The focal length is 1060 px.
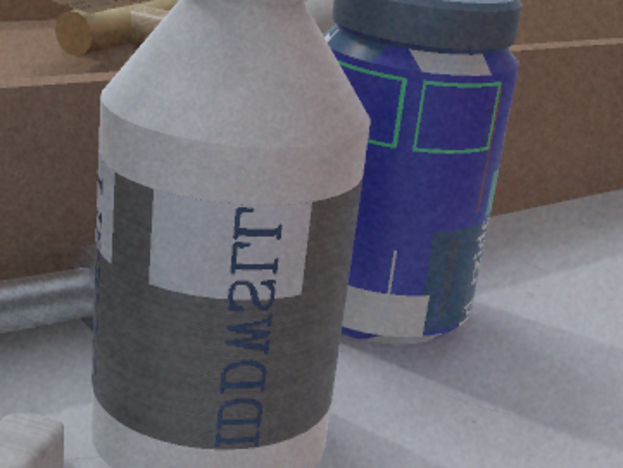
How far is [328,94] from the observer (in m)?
0.239

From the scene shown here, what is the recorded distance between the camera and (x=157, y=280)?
0.240 m

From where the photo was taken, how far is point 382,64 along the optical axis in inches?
12.25

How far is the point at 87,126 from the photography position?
1.076 ft

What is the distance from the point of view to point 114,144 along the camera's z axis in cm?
23.9

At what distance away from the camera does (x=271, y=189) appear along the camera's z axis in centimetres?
23.1

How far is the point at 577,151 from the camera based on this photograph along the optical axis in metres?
0.498
